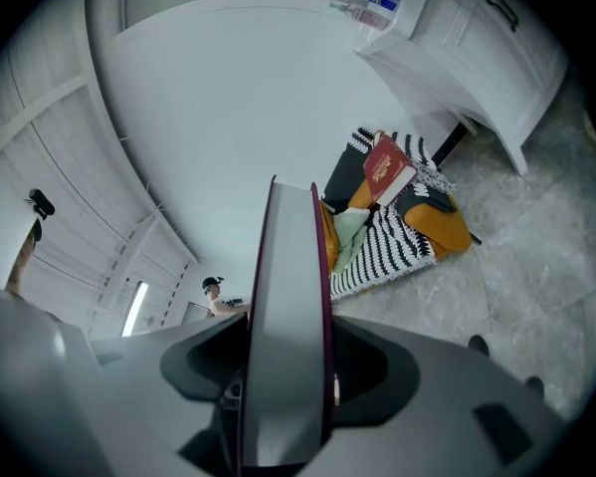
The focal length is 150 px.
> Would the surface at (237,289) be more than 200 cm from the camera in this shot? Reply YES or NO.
YES
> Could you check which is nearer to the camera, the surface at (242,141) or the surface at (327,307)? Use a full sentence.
Checking the surface at (242,141) against the surface at (327,307), the one with less depth is the surface at (327,307).
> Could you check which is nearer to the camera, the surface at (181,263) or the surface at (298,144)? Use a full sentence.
Of the surface at (181,263) and the surface at (298,144), the shallower in depth is the surface at (298,144).
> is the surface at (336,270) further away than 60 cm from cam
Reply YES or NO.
YES
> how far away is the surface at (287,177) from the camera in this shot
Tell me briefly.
The depth of the surface at (287,177) is 115 cm.
